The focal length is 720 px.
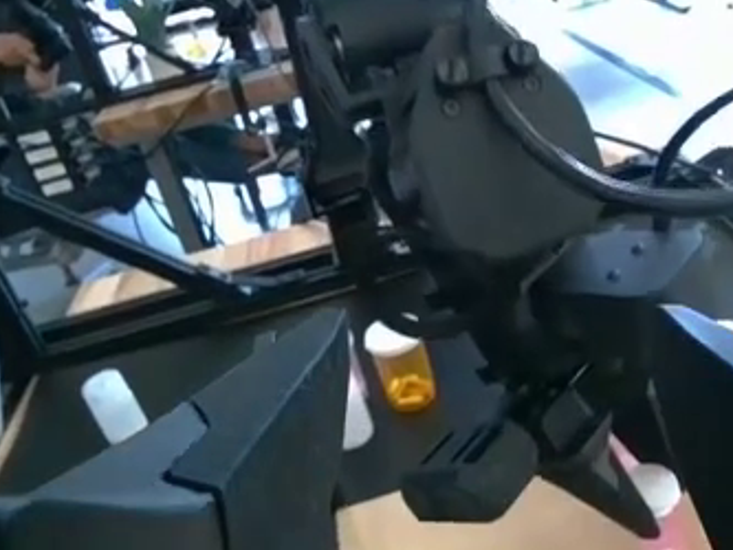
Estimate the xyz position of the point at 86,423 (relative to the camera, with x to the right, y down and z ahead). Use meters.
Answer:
(-0.242, 0.129, 0.672)

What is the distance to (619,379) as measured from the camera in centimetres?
28.0

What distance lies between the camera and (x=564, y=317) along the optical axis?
27.1 centimetres

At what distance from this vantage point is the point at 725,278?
0.598 metres

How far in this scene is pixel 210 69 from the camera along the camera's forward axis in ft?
5.715

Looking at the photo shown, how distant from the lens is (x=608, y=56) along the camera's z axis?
138.69 inches

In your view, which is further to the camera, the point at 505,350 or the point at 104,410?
the point at 104,410

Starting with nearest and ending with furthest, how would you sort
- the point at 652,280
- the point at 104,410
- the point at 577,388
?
the point at 652,280 → the point at 577,388 → the point at 104,410

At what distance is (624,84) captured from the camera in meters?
3.152

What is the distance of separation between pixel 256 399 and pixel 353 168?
2.025 feet

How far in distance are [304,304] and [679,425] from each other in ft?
2.182

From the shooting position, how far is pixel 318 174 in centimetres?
68.2

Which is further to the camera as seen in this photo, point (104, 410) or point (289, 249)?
point (289, 249)

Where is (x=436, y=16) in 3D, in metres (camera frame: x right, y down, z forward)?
(0.027, -0.101, 0.275)

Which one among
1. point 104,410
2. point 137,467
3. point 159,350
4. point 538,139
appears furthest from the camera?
point 159,350

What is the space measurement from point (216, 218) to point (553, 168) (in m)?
2.008

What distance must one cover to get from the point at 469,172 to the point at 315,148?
46.9 cm

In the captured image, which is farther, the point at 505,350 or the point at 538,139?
the point at 505,350

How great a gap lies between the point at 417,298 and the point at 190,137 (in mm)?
1426

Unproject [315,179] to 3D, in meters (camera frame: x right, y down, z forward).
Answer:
(-0.046, -0.090, 0.684)

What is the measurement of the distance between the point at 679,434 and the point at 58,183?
198.1 cm

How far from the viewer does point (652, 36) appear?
3.595 meters

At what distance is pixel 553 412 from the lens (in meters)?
0.278
